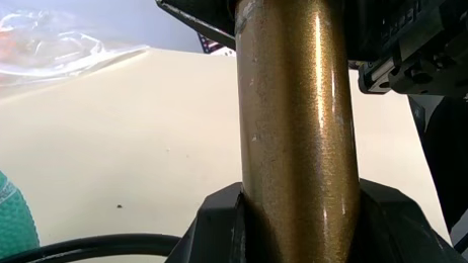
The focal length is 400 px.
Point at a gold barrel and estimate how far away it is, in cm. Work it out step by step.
Pixel: (298, 151)
Opposite edges: (244, 187), (358, 182)
Size in the image = √((358 − 244)² + (187 − 182)²) = 114 px
Actual size ≈ 2.2 cm
Depth = focal length × actual size / size in the image = 400 × 2.2 / 114 = 7.7 cm
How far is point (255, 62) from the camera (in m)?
0.081
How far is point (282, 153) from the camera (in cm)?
7.6
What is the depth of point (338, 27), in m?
0.084
